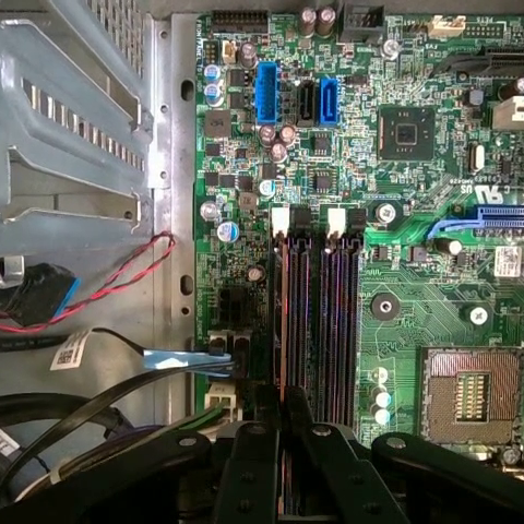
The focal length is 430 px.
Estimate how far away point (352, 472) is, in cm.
9.1
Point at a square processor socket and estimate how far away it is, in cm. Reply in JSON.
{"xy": [473, 384], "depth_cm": 18.3}
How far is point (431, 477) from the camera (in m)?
0.093
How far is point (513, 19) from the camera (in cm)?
17.2
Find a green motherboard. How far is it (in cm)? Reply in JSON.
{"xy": [473, 302], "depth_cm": 18.2}
